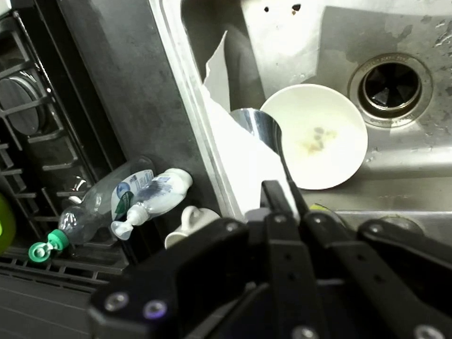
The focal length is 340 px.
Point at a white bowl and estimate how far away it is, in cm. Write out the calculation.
Pixel: (318, 118)
Opposite edges: (298, 85), (343, 182)
Span in pixels = √((343 - 298)² + (182 - 85)²) = 107 px
Physical span ≈ 17.0 cm
Depth = focal length · physical span / span in pixels = 340 · 17.0 / 107 = 54.0 cm
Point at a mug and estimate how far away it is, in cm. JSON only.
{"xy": [197, 217], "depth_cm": 60.4}
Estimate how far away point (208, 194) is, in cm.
61.6
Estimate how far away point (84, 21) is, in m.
0.570
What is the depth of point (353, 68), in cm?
53.7
